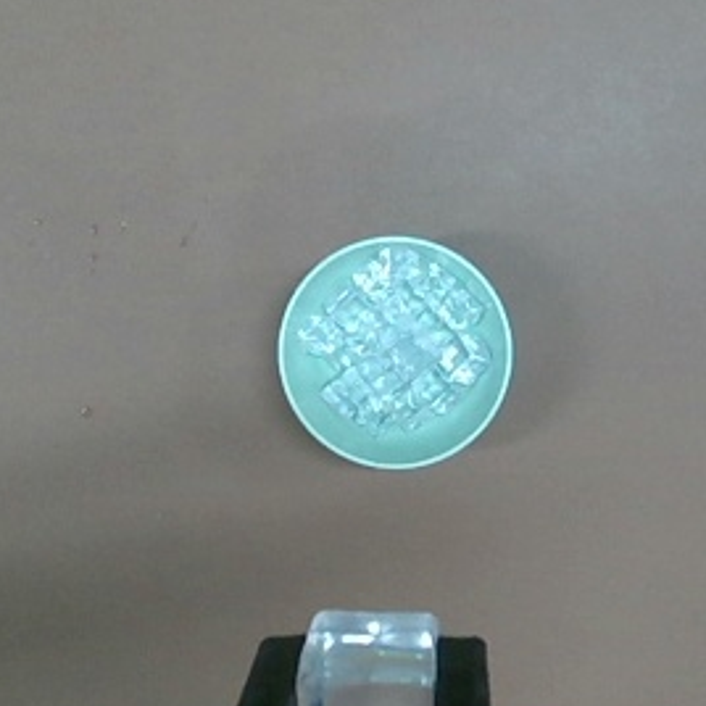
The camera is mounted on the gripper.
The pale green bowl is roughly 14cm across.
Relative to the camera, the pale green bowl sits at a depth of 61cm.
